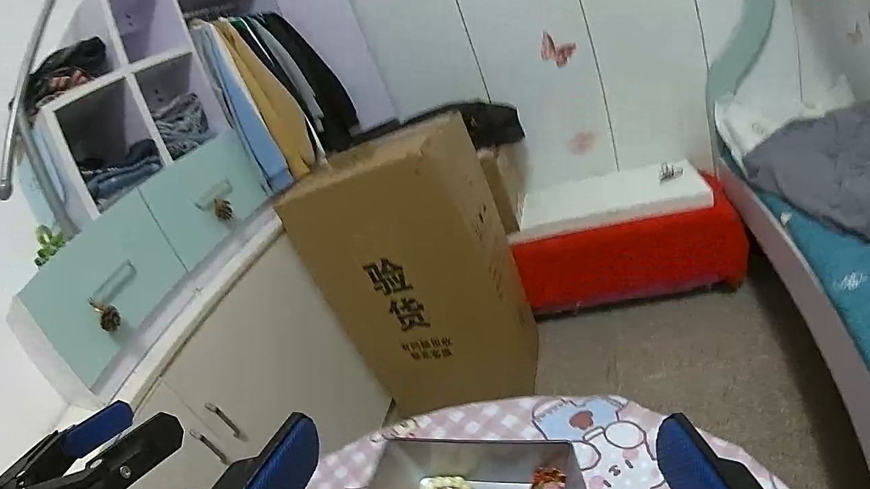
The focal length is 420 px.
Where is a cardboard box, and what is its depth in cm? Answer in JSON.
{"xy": [500, 162], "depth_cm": 124.4}
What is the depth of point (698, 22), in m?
1.052
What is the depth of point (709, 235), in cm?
118.0
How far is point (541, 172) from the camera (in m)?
1.519
